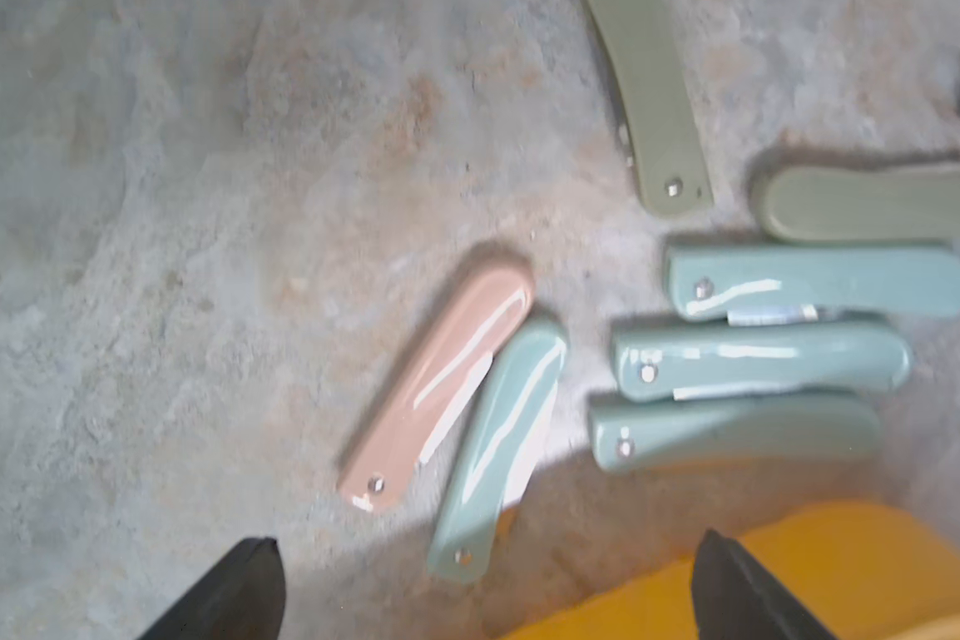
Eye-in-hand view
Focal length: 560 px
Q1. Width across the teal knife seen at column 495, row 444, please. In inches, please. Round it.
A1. 1

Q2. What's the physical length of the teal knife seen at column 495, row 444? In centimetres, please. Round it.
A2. 10

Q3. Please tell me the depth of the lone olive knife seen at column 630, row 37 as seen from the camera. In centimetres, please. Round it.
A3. 17

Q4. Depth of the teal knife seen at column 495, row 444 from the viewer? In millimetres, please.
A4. 186

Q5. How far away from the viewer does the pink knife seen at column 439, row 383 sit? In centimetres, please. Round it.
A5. 18

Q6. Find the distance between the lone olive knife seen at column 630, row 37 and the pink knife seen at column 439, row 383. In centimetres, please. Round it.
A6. 12

